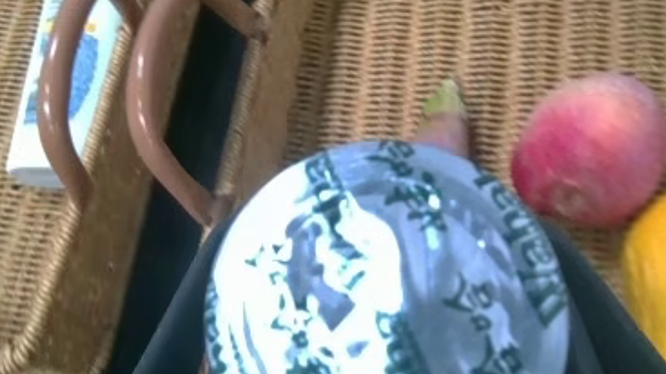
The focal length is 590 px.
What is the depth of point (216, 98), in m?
0.39
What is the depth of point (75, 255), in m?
0.30
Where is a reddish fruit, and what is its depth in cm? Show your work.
Pixel: (588, 160)
Opposite edges: (572, 222), (613, 73)
Span in the image = sqrt((613 - 572)^2 + (222 - 73)^2) = 155 px
Physical span: about 7.1 cm
Distance from the camera = focal length * physical span / span in the image = 590 * 7.1 / 155 = 27.0 cm
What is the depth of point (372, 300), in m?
0.07
